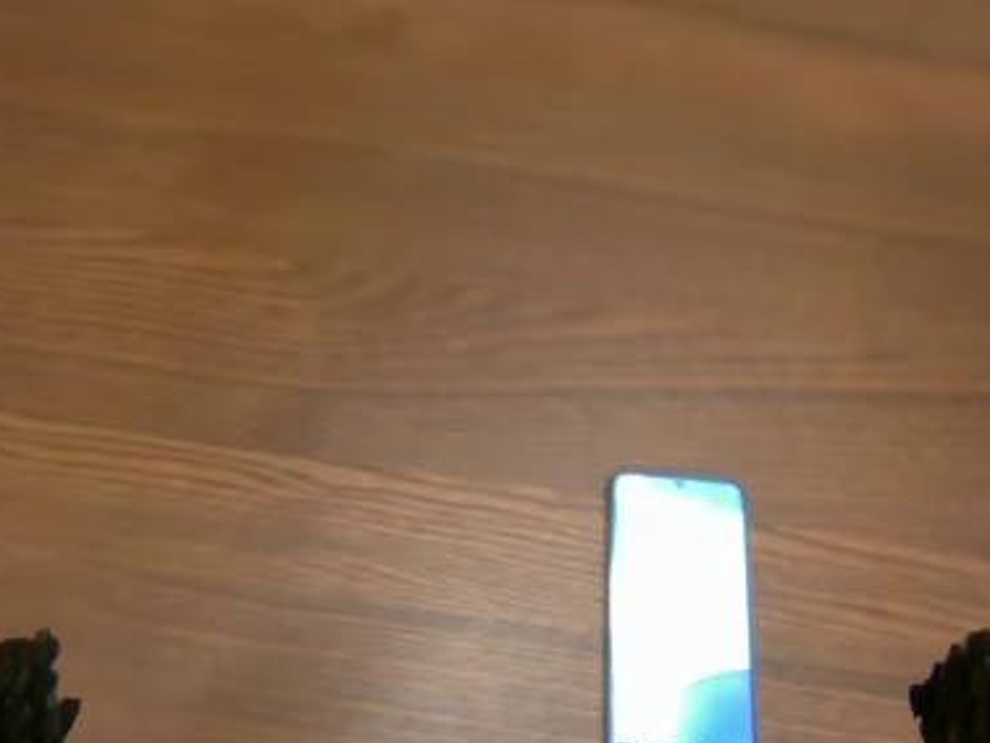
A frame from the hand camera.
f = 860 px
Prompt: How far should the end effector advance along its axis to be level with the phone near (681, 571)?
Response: Along the tool axis, the phone near (681, 571) sits beyond the tool tip by 29.9 centimeters.

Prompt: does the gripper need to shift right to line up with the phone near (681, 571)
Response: yes

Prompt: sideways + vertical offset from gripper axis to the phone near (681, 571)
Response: To line the gripper up with the phone near (681, 571) in its own frame, it should move 11.4 centimeters to the right and 21.8 centimeters down.

